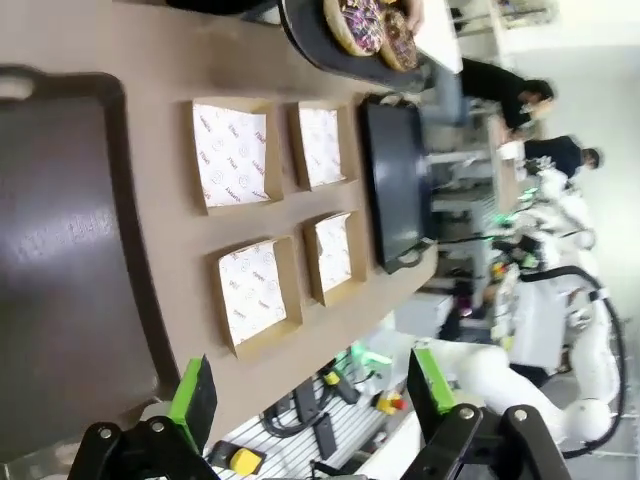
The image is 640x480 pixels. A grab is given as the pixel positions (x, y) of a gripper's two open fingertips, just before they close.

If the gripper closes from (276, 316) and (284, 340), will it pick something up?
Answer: Yes

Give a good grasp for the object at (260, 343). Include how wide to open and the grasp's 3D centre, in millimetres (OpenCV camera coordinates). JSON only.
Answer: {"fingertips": [[207, 324], [232, 315]], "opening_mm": 41, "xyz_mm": [-128, 98, 451]}

